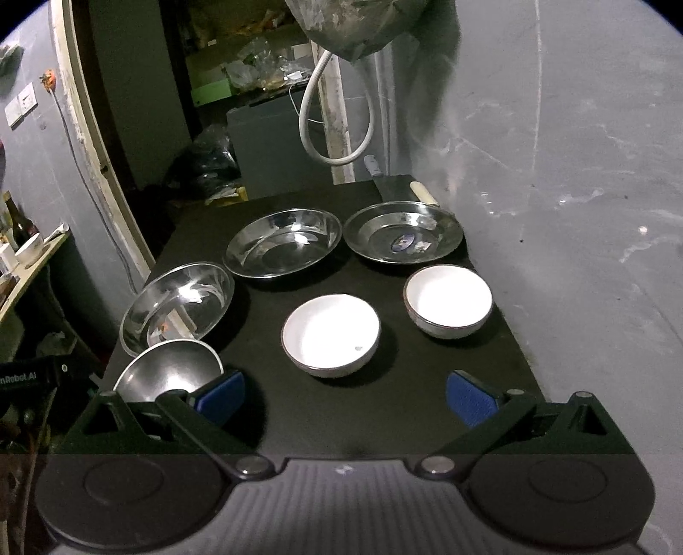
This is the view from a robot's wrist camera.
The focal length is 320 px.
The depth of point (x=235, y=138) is 1.027 m.
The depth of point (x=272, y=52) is 1.447 m.
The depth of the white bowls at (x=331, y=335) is 0.300 m.
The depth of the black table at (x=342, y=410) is 0.244 m.
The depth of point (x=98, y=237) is 0.796 m.
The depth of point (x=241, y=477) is 0.051 m.
